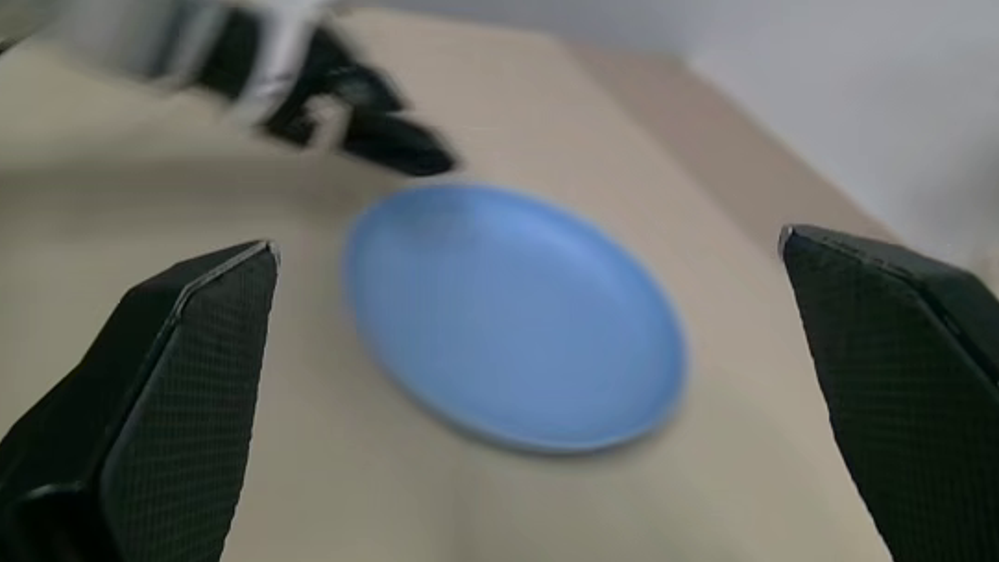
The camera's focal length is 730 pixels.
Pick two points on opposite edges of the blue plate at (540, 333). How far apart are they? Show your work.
Physical span ≈ 18.7 cm
Opposite edges: (352, 239), (677, 401)
Span in the image = √((677 − 352)² + (401 − 239)²) = 363 px
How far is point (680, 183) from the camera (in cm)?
62.2
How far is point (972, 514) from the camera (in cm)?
6.5
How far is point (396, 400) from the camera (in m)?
0.333
